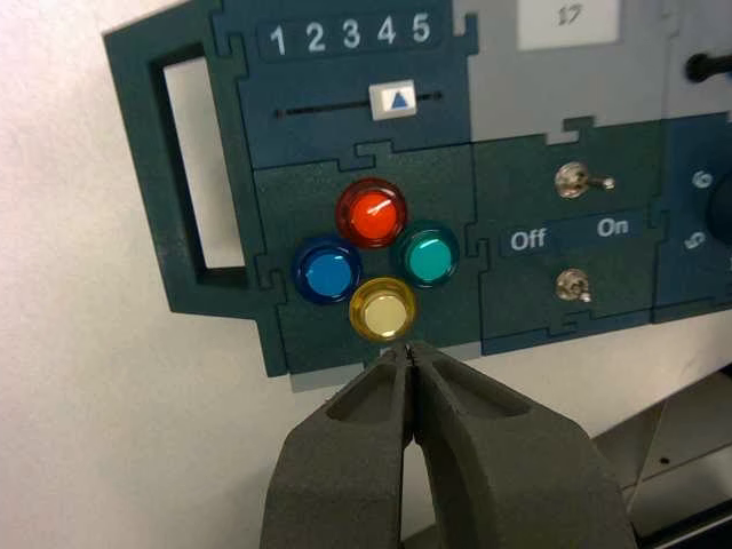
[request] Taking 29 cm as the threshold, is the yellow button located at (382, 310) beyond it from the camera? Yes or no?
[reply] No.
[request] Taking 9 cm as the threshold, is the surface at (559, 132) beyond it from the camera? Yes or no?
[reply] Yes.
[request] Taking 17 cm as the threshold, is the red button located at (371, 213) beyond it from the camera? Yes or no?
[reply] Yes.
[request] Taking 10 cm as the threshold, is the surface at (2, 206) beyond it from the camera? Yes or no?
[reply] Yes.
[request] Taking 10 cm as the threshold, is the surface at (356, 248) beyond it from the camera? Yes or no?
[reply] Yes.
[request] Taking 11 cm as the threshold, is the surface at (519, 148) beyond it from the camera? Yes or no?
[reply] Yes.
